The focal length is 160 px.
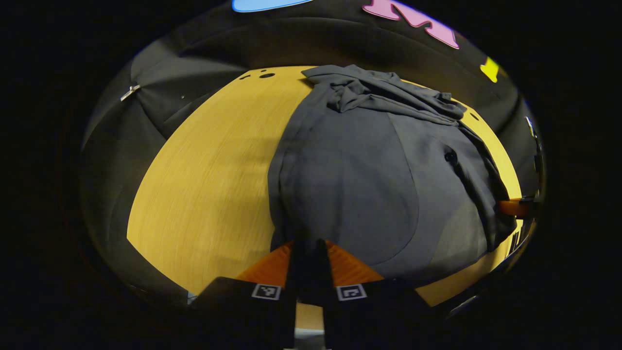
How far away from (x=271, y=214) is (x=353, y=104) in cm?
24.6

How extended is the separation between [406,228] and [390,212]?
2.8 cm

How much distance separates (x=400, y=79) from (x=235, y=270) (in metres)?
0.644

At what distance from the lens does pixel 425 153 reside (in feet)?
0.615

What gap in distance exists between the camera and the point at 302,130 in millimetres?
217

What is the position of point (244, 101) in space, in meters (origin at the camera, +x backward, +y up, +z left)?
(-0.304, 0.208, 0.159)

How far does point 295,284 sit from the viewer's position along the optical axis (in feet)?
0.238

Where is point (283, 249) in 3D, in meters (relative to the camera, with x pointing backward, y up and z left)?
(-0.116, -0.066, 0.023)

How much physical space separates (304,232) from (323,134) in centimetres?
15.0

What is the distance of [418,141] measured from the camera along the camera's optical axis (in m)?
0.203

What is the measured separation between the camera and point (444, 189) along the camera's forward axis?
15.2 cm

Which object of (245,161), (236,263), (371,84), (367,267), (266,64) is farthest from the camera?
(266,64)

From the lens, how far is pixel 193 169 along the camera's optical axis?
0.199 metres

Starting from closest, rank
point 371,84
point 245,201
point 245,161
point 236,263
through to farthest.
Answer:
point 236,263 → point 245,201 → point 245,161 → point 371,84

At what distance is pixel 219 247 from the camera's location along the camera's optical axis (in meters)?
0.134

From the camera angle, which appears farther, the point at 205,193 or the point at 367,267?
the point at 205,193

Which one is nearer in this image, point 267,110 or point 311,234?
point 311,234

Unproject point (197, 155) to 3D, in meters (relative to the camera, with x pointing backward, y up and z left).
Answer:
(-0.215, 0.045, 0.197)

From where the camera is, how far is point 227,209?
0.533 ft

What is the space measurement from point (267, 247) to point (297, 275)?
0.211 feet

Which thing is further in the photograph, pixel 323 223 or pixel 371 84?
pixel 371 84

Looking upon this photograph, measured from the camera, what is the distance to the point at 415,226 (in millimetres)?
134

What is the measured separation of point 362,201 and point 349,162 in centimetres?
5.7
